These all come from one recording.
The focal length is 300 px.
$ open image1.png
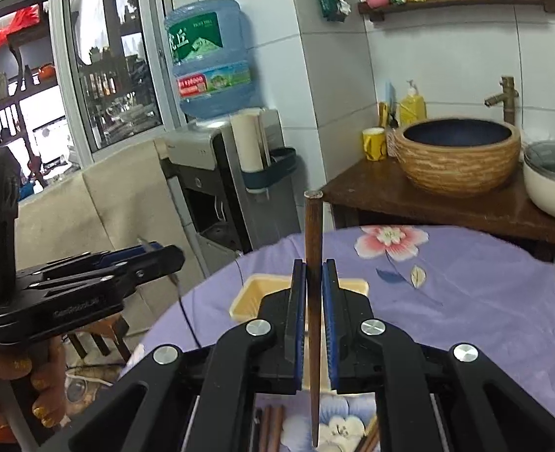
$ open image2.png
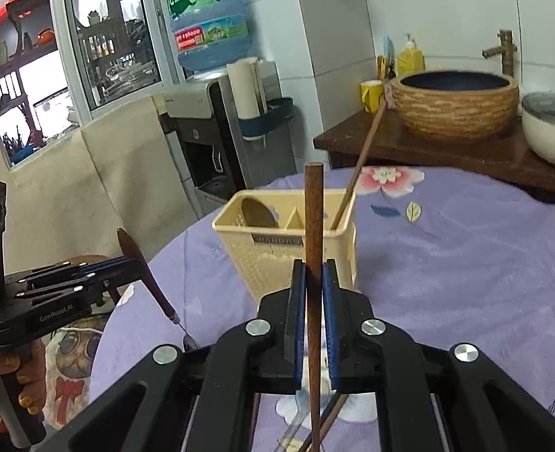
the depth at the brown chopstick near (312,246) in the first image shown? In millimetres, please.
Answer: 126 millimetres
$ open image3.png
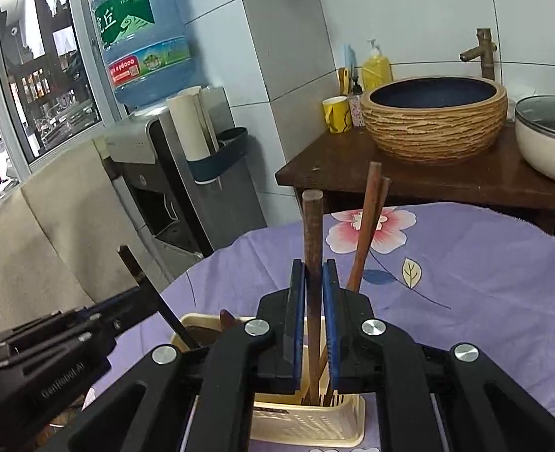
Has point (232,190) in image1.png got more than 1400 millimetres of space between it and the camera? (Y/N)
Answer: N
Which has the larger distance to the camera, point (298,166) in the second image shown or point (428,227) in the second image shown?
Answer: Point (298,166) in the second image shown
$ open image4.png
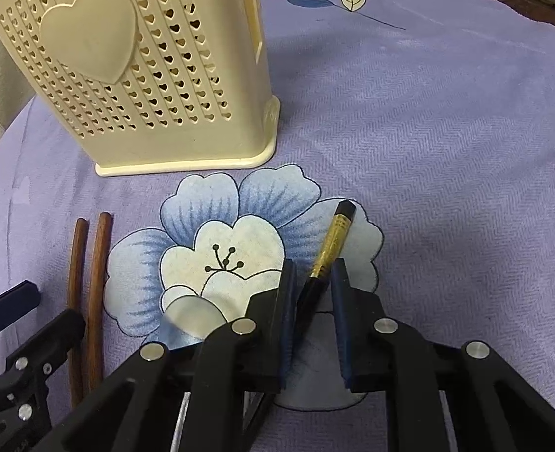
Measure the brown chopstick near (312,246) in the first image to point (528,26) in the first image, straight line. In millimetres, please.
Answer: 1066 millimetres
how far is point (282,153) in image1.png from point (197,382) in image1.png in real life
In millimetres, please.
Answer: 922 millimetres
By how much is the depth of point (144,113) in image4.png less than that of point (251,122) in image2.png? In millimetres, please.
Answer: 699 millimetres
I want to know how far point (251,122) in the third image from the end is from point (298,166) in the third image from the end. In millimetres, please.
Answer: 348 millimetres
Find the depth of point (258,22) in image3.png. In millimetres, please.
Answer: 660 millimetres
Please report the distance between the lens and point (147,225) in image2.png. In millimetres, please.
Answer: 1120 millimetres
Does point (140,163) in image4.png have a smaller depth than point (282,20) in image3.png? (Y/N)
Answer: Y
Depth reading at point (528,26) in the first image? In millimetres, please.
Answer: 540 millimetres
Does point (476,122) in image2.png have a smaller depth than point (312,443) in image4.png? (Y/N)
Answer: N
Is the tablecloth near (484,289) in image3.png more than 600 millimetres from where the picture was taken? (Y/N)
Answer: N
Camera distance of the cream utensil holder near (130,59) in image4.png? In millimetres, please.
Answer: 105 millimetres
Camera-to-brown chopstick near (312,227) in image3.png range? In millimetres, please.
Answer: 122 millimetres
